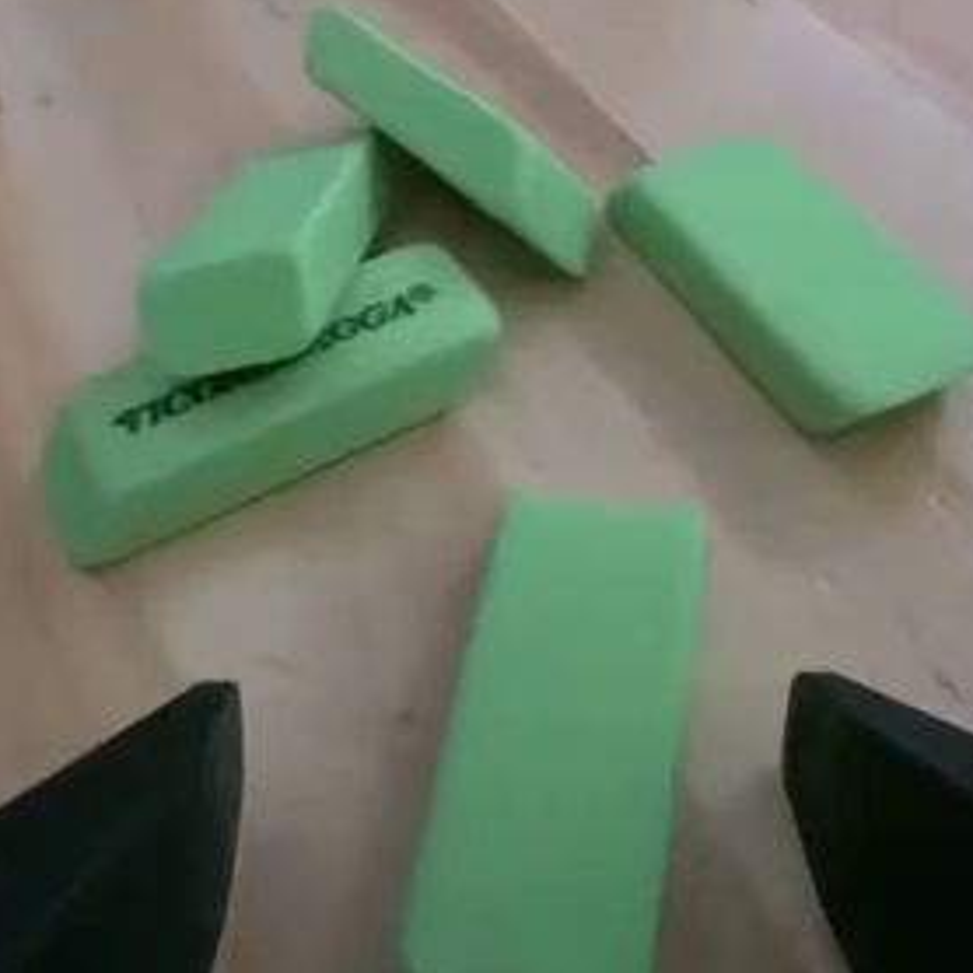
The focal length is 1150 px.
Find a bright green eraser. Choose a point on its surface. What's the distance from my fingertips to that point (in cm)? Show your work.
Where the fingertips would meet: pixel (541, 735), depth ~ 10.9 cm
Bright green eraser: pixel (425, 113), depth ~ 15.5 cm
Ahead = object depth - fingertip depth = 15.5 - 10.9 = 4.6 cm
Right of the fingertips ~ -1.1 cm
Down from the fingertips ~ -7.6 cm
Total distance = sqrt(ahead**2 + right**2 + down**2) = sqrt(4.6**2 + (-1.1)**2 + (-7.6)**2) = 9.0 cm
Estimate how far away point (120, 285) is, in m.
0.168
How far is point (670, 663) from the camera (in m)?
0.110
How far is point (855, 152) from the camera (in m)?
0.166
